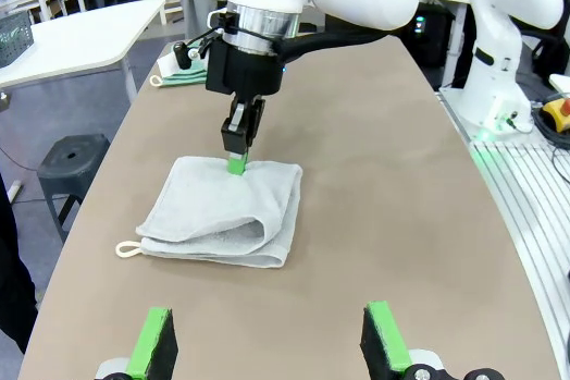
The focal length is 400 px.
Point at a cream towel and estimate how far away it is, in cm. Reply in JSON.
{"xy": [220, 210], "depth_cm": 51.2}
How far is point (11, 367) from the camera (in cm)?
122.5
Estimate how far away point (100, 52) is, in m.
0.98
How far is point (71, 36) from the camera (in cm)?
112.5
